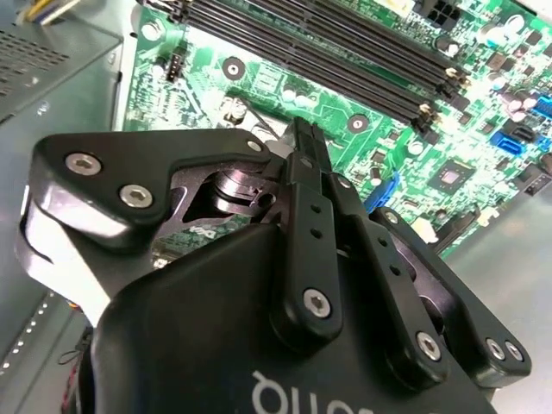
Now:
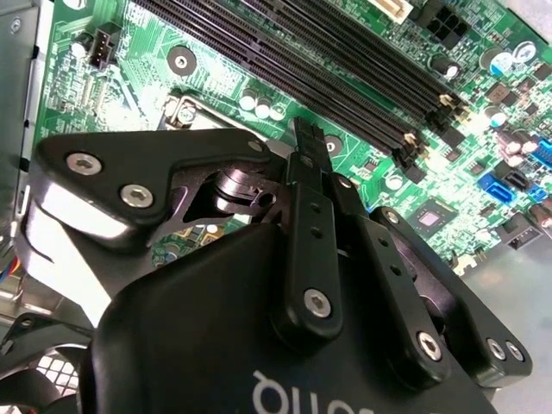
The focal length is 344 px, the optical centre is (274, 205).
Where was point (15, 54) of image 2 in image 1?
[108, 80]
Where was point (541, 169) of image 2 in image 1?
[545, 122]
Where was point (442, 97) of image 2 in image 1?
[447, 70]
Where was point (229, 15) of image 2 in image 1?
[269, 28]
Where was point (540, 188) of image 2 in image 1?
[546, 138]
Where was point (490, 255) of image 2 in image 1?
[510, 205]
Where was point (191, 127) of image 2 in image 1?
[242, 121]
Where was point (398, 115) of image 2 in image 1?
[413, 90]
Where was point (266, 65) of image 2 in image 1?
[300, 64]
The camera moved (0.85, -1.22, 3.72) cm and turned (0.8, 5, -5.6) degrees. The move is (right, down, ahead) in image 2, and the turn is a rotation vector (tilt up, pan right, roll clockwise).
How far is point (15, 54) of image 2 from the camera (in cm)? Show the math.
Same point in image 1: (108, 80)
Lens distortion: small
With the camera's turn undone = (108, 80) rotated by (-0.8, -5, 5.6) degrees = (84, 62)
Disparity in x = 84 - 15 = 69 px
Pixels from centre = 84 - 274 = -190 px
Depth = (focal length * move right - pixels from centre * move ahead) / disparity = (344 * 0.85 - (-190) * 3.72) / 69 = (292.4 - (-706.8)) / 69 = 999.2 / 69 = 14.5 cm
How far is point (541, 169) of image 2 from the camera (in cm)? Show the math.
Same point in image 1: (545, 122)
Lens distortion: too large to triangulate
Depth by eye ~ 16.3 cm
